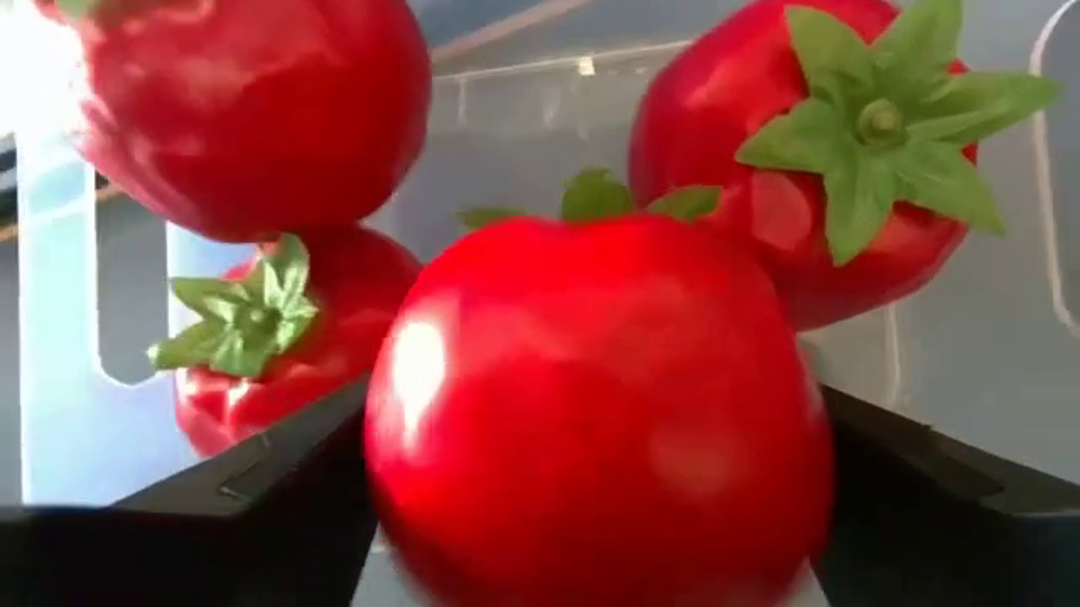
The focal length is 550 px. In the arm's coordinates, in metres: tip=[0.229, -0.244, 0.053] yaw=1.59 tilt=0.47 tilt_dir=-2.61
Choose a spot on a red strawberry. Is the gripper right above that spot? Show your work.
Red strawberry: at (599, 422)
Spot straight below the gripper: (591, 398)
Error right in the picture ≈ 0.008 m
Error up in the picture ≈ 0.003 m
Picture right, in the arm's axes = (cos(yaw), sin(yaw)) = (cos(1.59), sin(1.59)) = (-0.019, 1.000)
Picture up, in the arm's axes = (-sin(yaw), cos(yaw)) = (-1.000, -0.019)
Move = error right * picture right + error up * picture up = 0.008 * (-0.019, 1.000) + 0.003 * (-1.000, -0.019) = (-0.003, 0.008) m
Goal = tip + move = (0.229, -0.244) + (-0.003, 0.008) = (0.226, -0.236) m
Length of the move = sqrt((-0.003)^2 + 0.008^2) = 0.009 m
Lined up (within 0.02 m)? 0.009 < 0.02, so yes
